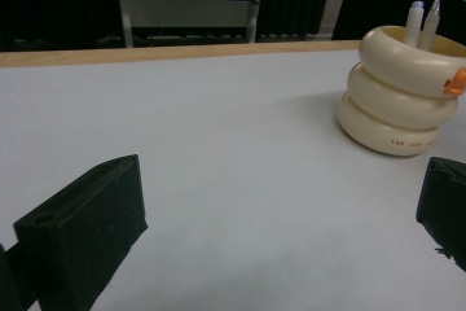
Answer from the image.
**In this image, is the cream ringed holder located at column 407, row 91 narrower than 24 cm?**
Yes

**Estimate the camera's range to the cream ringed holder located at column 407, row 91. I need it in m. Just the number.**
0.233

